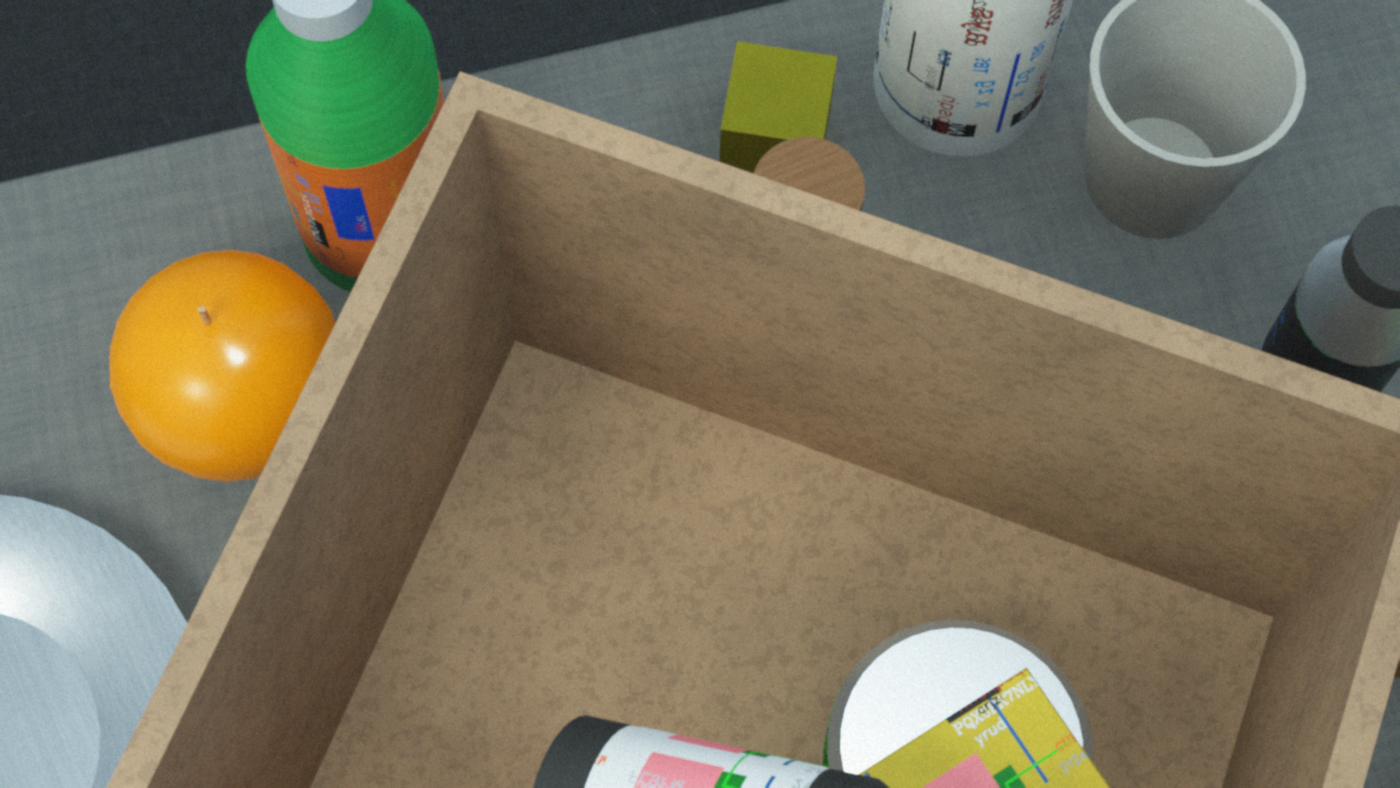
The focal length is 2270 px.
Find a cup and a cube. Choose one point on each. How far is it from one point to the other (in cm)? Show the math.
Cup: pixel (1185, 107), depth ≈ 83.7 cm
Cube: pixel (774, 101), depth ≈ 81.0 cm
Difference across the image ≈ 15.2 cm
Depth difference = 83.7 - 81.0 = 2.7 cm
Straight-line distance = √(difference across the image² + depth difference²) = √(15.2² + 2.7²) = 15.4 cm
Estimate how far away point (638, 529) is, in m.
0.784
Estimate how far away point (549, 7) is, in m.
1.861
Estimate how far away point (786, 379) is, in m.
0.749
